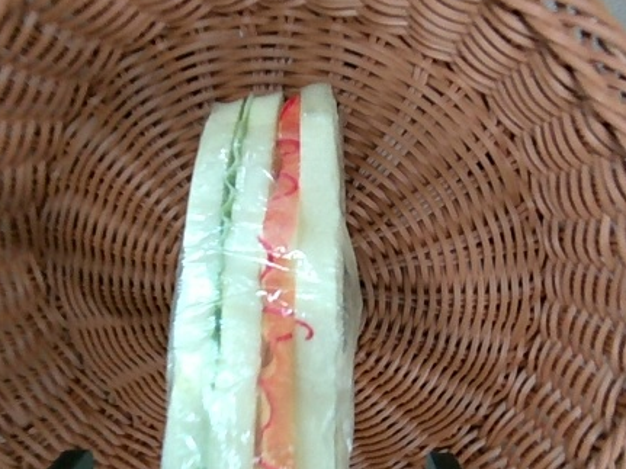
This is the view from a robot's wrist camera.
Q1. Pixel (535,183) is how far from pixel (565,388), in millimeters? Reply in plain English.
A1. It comes to 83 millimeters.

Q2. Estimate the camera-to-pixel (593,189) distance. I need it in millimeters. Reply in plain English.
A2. 195 millimeters, roughly.

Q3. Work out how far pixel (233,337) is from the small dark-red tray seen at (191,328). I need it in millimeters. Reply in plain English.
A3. I don't see any small dark-red tray in this image.

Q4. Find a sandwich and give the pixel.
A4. (259,388)

